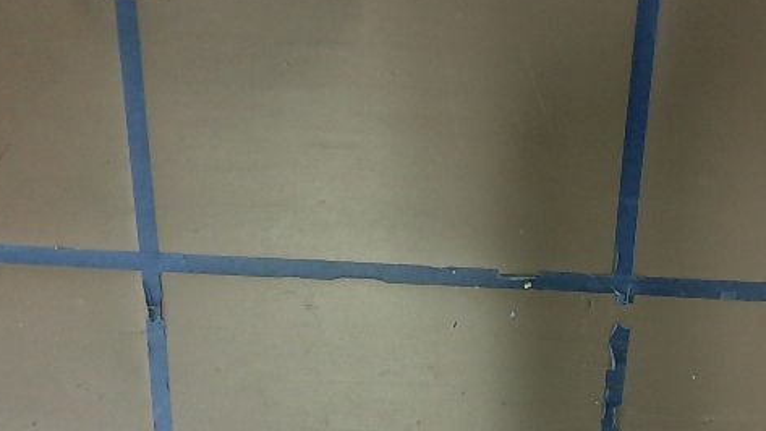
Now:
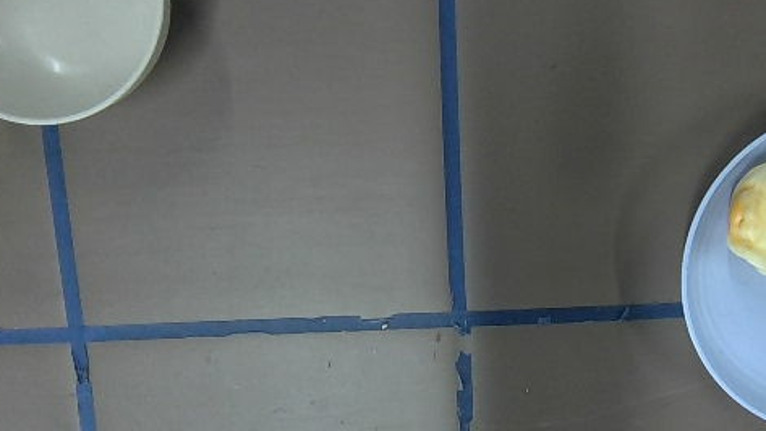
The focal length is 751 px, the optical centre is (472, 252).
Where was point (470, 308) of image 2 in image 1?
[637, 273]
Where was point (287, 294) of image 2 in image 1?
[411, 235]
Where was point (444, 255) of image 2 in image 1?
[613, 204]
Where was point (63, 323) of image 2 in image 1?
[134, 247]
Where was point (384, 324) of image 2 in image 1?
[527, 283]
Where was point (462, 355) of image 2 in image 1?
[619, 328]
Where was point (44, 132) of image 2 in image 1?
[118, 4]
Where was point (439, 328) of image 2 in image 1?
[595, 293]
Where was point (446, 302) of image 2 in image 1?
[607, 262]
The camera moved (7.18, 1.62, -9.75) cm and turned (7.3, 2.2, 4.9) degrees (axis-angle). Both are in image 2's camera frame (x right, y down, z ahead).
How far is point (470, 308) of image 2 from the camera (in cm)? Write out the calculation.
In image 1: (637, 273)
Lens distortion: small
Without the rotation = (637, 273) rotated by (-7.3, -2.2, -4.9) degrees = (614, 356)
Disparity in x = 614 − 470 = 144 px
Pixels from centre = 614 − 472 = 142 px
Depth = (focal length × move right − pixels from centre × move ahead) ÷ disparity = (751 × 7.18 − 142 × (-9.75)) ÷ 144 = (5392.18 − (-1384.5)) ÷ 144 = 6776.68 ÷ 144 = 47.1 cm
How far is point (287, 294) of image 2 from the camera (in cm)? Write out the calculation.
In image 1: (411, 235)
Lens distortion: small
Without the rotation = (411, 235) rotated by (-7.3, -2.2, -4.9) degrees = (384, 338)
Disparity in x = 384 − 287 = 97 px
Pixels from centre = 384 − 472 = -88 px
Depth = (focal length × move right − pixels from centre × move ahead) ÷ disparity = (751 × 7.18 − (-88) × (-9.75)) ÷ 97 = (5392.18 − 858) ÷ 97 = 4534.18 ÷ 97 = 46.7 cm
